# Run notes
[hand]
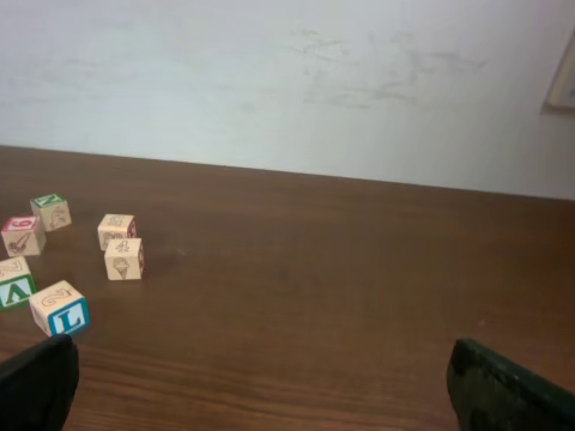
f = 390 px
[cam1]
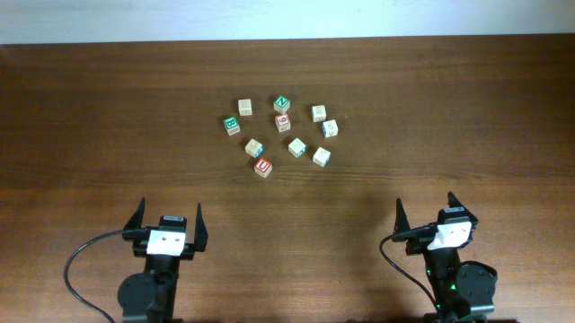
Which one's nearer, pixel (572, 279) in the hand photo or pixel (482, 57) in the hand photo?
pixel (572, 279) in the hand photo

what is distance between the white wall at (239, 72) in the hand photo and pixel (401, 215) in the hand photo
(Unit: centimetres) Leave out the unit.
30.6

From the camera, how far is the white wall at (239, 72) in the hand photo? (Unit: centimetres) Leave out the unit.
55.8

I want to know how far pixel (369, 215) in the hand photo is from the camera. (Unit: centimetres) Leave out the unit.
53.3

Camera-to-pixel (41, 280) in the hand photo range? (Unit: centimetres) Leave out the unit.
35.3

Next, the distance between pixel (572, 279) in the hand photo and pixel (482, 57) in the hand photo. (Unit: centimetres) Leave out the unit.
30.3

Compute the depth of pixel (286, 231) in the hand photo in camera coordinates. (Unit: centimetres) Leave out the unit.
47.7

